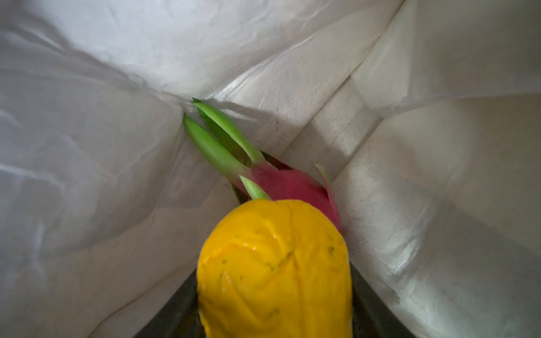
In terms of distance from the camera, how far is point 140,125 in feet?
0.340

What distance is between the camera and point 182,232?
7.84 inches

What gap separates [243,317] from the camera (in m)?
0.061

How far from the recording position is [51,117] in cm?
6.9

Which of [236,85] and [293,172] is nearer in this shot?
[236,85]

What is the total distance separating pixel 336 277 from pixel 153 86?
0.121 metres

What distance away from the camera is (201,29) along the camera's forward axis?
79 mm

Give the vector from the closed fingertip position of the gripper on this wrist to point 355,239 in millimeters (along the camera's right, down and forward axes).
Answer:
(85, 23, 100)

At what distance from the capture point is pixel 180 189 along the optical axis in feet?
0.565

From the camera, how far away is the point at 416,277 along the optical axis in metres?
0.142

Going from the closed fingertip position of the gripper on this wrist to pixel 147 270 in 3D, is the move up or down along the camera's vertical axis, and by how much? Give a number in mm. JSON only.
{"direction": "down", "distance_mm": 40}

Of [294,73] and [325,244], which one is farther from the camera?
[294,73]

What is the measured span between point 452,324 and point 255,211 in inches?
5.84

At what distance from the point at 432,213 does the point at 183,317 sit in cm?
17.4

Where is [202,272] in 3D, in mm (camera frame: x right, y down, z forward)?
(-26, 38, 70)

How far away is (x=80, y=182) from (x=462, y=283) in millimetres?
212

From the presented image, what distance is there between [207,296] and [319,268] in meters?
0.040

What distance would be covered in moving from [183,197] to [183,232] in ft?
0.148

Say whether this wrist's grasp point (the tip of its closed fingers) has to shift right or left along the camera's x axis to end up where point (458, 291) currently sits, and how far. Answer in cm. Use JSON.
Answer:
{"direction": "right", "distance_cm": 11.6}

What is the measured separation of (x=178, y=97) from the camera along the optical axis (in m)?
0.124

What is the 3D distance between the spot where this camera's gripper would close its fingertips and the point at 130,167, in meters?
0.093

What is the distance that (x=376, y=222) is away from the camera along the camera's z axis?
185 millimetres

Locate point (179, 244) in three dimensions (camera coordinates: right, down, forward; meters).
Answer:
(-0.099, 0.081, 0.201)

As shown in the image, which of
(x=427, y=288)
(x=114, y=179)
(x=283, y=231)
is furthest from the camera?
(x=427, y=288)

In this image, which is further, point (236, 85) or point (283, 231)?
point (236, 85)

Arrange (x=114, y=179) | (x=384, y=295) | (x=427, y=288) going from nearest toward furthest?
(x=114, y=179) < (x=427, y=288) < (x=384, y=295)

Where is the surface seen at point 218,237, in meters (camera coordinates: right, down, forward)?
(-0.021, 0.027, 0.074)
